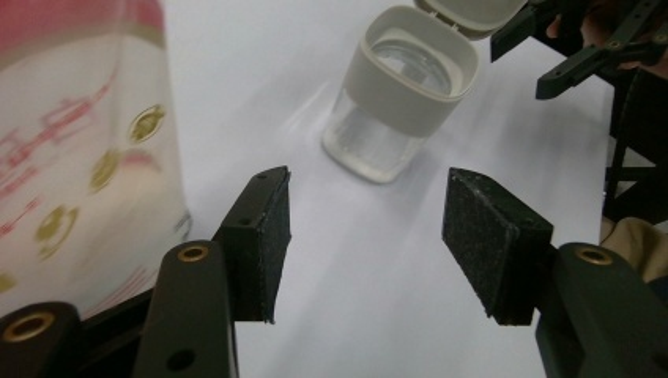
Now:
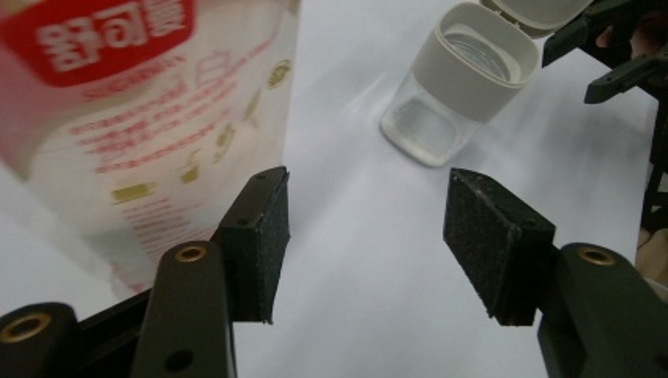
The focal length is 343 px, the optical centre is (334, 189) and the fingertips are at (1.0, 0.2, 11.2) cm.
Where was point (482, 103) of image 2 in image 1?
[422, 117]
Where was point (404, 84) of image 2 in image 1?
[339, 100]
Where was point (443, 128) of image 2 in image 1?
[391, 140]
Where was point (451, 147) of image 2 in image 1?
[398, 161]
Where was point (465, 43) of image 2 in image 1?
[403, 48]
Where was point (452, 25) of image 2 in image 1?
[386, 31]
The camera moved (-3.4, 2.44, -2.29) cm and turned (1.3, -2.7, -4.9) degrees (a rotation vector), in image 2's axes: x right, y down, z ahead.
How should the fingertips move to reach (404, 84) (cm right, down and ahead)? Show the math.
Same point in image 1: (339, 100)
Lens distortion: small
Without the rotation = (339, 100) rotated by (-1.3, 2.7, 4.9) degrees = (362, 109)
Disparity in x = 362 − 404 = -42 px
Pixels from centre = 362 − 334 = 28 px
Depth = (focal length × move right − pixels from centre × move ahead) / disparity = (343 × (-3.4) − 28 × (-2.29)) / (-42) = (-1166.2 − (-64.12)) / (-42) = -1102.08 / (-42) = 26.2 cm
Right of the camera = (x − centre x) × depth / focal length = (404 − 334) × 26.2 / 343 = 5.3 cm
Down from the camera = (y − centre y) × depth / focal length = (84 − 189) × 26.2 / 343 = -8.0 cm
Offset = (right, down, depth) − fingertips = (5.3, -8.0, 26.2) − (1.0, 0.2, 11.2) = (4.3, -8.2, 15.0) cm
Between the fingers? no
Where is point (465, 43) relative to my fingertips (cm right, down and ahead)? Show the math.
Same point in image 1: (403, 48)
Lens distortion: small
Without the rotation = (403, 48) rotated by (-1.3, 2.7, 4.9) degrees = (431, 63)
Disparity in x = 431 − 465 = -34 px
Pixels from centre = 431 − 334 = 97 px
Depth = (focal length × move right − pixels from centre × move ahead) / disparity = (343 × (-3.4) − 97 × (-2.29)) / (-34) = (-1166.2 − (-222.13)) / (-34) = -944.07 / (-34) = 27.8 cm
Right of the camera ≈ 10.8 cm
Down from the camera ≈ -12.0 cm
Offset = (right, down, depth) − fingertips = (10.8, -12.0, 27.8) − (1.0, 0.2, 11.2) = (9.8, -12.2, 16.6) cm
Between the fingers? no
